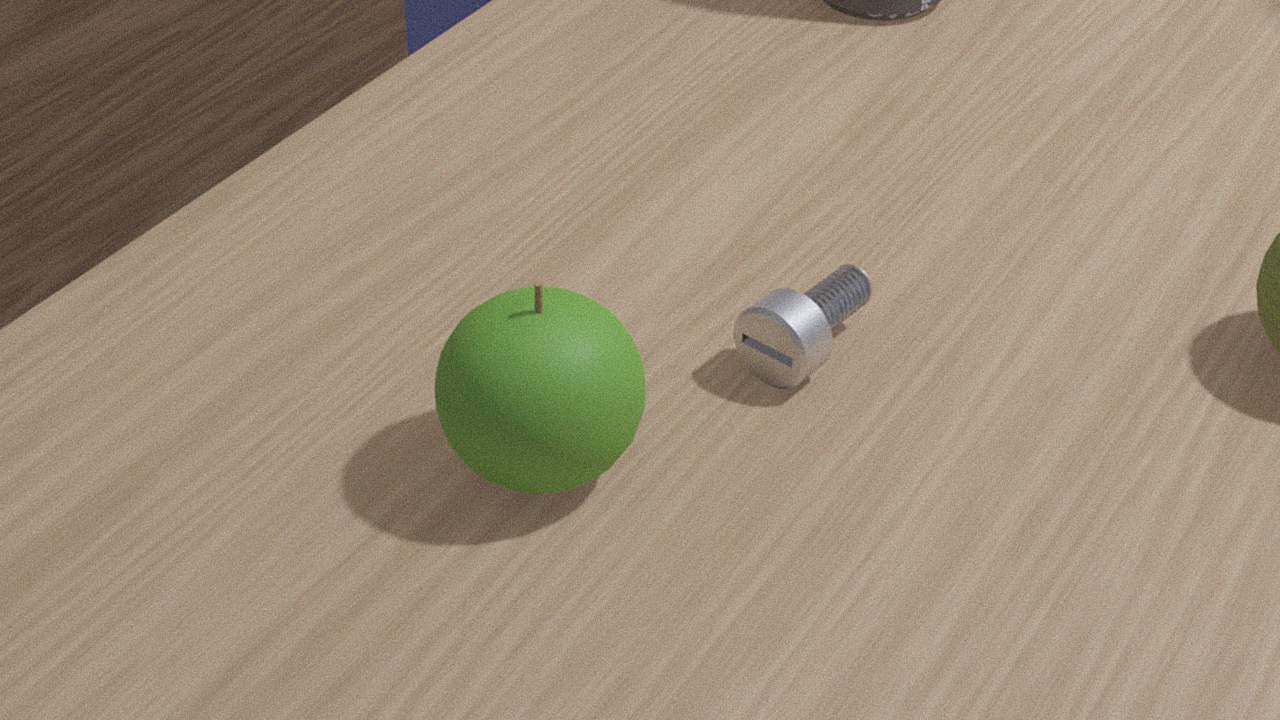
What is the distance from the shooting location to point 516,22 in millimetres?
829

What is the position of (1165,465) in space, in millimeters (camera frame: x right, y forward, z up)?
(168, 604, -34)

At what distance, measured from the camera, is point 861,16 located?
2.736ft

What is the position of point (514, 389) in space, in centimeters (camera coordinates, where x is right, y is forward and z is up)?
(-3.6, 55.0, -0.9)

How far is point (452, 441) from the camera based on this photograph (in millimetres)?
570

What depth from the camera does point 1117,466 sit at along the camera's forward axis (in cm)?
60.3

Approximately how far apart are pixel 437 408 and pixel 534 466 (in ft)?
0.127

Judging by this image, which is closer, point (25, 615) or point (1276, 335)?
point (25, 615)

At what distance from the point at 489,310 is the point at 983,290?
0.201 m

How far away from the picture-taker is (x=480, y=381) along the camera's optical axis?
0.553 metres

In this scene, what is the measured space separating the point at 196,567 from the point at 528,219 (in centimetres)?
20.7

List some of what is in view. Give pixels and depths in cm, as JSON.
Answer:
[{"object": "bolt", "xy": [798, 326], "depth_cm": 61.3}]

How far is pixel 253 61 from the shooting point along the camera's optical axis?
1.208 m

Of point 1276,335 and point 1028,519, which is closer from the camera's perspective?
point 1028,519

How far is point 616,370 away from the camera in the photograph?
56.0 centimetres

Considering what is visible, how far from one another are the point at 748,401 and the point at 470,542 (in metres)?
0.111

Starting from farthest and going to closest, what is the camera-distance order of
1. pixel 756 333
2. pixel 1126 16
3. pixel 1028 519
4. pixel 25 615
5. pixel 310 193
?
pixel 1126 16, pixel 310 193, pixel 756 333, pixel 1028 519, pixel 25 615

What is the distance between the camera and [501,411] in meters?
0.551
